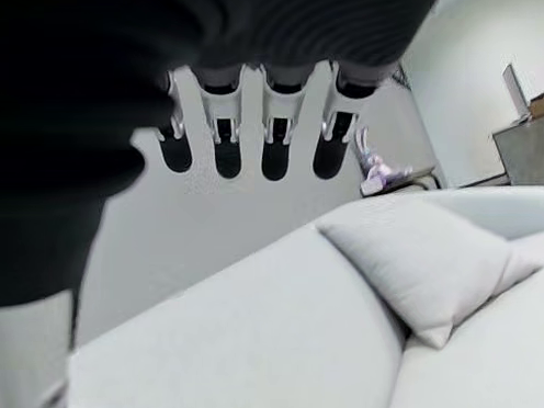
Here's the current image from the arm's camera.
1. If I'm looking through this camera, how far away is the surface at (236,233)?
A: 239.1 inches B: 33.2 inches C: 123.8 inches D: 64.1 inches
B
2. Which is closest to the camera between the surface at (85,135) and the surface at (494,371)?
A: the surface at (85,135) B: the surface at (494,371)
A
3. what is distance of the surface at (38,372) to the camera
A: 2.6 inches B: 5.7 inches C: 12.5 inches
A
